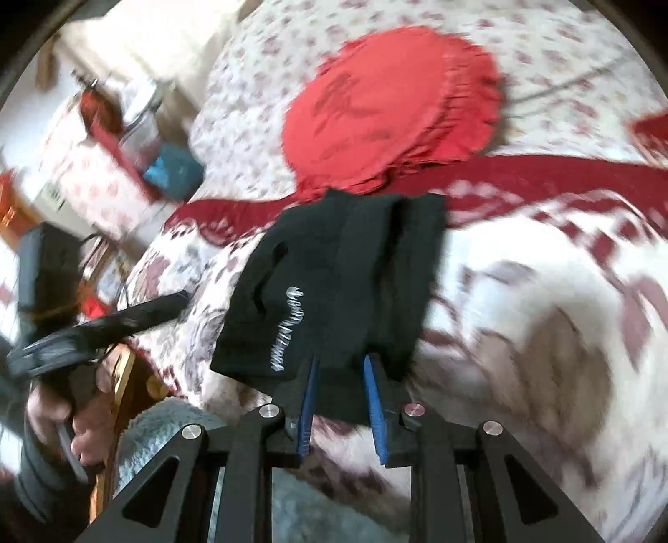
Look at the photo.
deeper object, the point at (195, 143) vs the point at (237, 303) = the point at (195, 143)
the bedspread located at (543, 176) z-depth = 0.165 m
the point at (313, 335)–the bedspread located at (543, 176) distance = 0.254 m
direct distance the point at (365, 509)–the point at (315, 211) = 0.244 m
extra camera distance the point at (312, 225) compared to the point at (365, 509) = 0.075 m
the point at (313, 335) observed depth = 0.172 m
